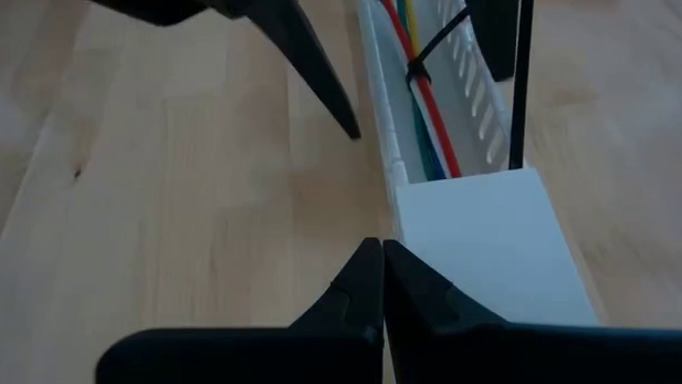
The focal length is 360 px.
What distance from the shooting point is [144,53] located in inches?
10.52

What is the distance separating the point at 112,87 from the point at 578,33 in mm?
316

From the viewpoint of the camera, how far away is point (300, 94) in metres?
0.23

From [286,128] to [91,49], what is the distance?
7.50 inches

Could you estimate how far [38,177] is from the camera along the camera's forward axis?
0.22 metres

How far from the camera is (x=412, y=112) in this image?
8.10 inches

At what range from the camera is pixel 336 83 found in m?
0.14

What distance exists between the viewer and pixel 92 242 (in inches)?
7.61

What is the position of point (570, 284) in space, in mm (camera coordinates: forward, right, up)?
(118, 77, -31)

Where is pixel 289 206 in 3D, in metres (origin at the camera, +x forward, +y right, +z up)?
(0.190, -0.028, -0.008)

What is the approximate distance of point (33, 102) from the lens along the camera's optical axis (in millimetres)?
256

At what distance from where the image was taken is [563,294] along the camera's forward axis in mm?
116

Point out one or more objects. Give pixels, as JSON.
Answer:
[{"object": "black zip tie", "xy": [420, 62]}]

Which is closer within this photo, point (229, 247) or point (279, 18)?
point (279, 18)

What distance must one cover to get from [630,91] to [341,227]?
0.18 m

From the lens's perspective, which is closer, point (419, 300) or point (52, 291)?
point (419, 300)

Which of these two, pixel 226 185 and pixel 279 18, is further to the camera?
pixel 226 185

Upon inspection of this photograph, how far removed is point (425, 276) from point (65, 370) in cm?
18.1
